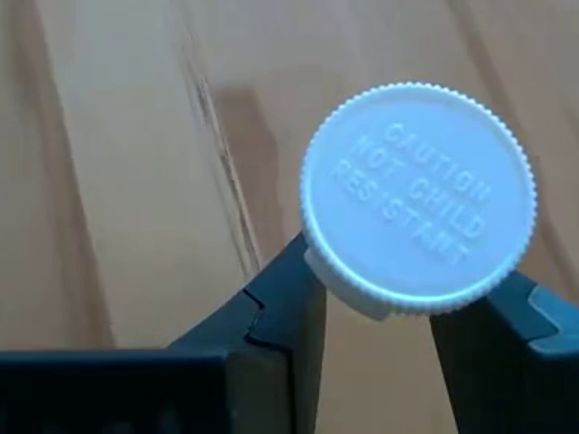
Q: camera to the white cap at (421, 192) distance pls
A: It's 5.8 cm away.
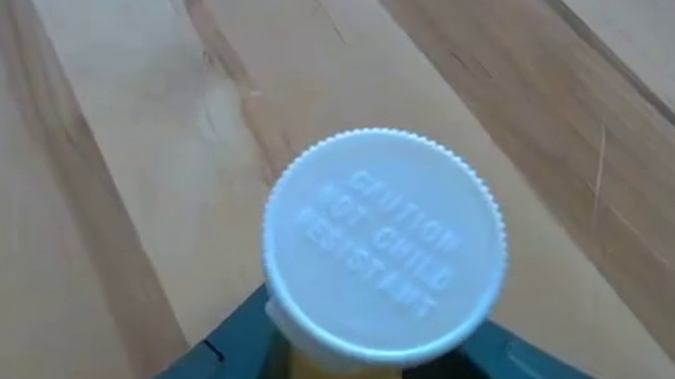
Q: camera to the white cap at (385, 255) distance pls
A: It's 5.9 cm away.
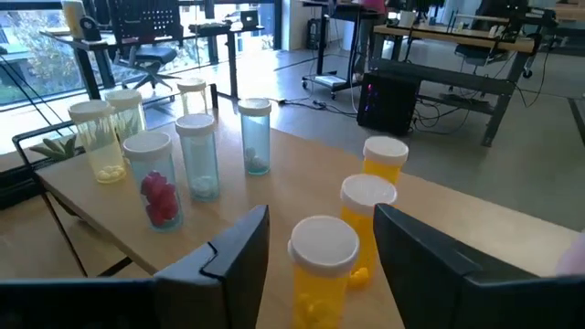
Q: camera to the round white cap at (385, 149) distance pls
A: It's 17.8 cm away.
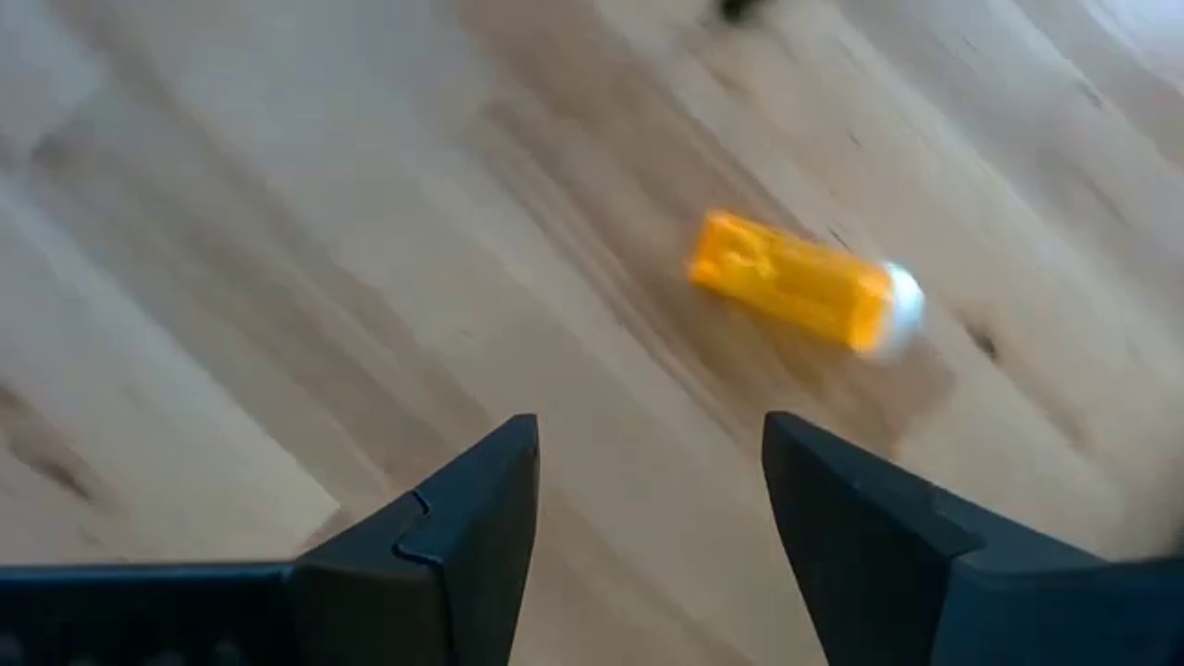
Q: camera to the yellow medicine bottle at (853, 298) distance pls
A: It's 17.8 cm away.
